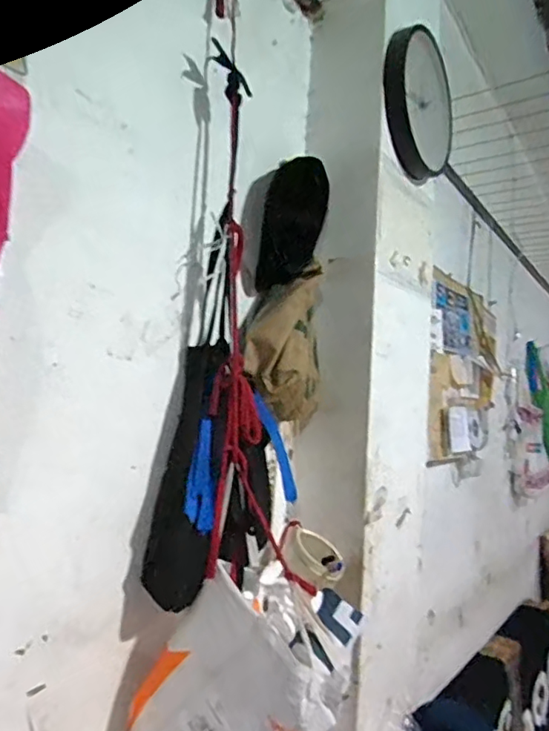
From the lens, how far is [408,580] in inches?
48.40

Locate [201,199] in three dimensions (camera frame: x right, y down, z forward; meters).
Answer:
(-0.122, -0.277, 0.918)

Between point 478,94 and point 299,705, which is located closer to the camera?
point 299,705

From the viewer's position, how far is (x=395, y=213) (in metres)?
1.126

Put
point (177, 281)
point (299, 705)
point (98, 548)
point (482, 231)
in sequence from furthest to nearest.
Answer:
point (482, 231)
point (177, 281)
point (98, 548)
point (299, 705)

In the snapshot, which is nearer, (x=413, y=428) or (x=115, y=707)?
(x=115, y=707)

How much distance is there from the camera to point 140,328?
32.21 inches

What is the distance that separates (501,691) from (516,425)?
1.146 m

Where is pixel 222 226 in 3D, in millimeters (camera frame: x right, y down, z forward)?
(-84, -222, 879)

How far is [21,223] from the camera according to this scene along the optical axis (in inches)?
25.74

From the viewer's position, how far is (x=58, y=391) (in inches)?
27.71

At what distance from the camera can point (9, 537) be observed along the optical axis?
652mm

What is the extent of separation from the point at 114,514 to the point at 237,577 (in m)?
0.195

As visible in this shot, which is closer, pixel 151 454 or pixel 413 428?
pixel 151 454

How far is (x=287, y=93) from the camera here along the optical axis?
3.701ft

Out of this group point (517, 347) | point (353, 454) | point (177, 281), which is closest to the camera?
point (177, 281)

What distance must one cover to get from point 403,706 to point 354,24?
139.5 cm

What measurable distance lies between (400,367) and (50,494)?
2.439 feet

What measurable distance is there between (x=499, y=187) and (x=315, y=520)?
80.25 inches

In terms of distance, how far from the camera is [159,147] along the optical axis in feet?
2.749

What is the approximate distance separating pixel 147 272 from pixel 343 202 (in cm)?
47.0

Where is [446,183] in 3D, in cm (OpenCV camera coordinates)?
(57.5, -60.9, 184.1)

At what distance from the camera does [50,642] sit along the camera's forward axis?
0.698 m
